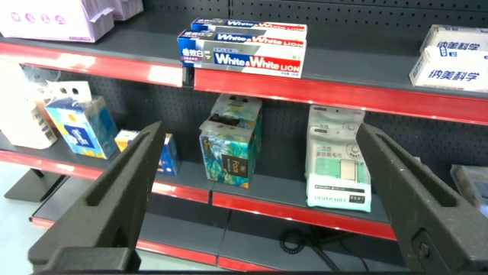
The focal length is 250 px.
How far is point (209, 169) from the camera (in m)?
0.716
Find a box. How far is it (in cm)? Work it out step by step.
Position in the image: (81, 118)
Endpoints: (70, 97), (108, 158)
Size in the image = sqrt((108 - 70)^2 + (158 - 97)^2) = 72 px
Physical size ≈ 20.4 cm
Distance from the camera = focal length * physical size / size in the image = 250 * 20.4 / 72 = 70.8 cm
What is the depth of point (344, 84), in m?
0.427
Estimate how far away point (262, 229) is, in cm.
101.4
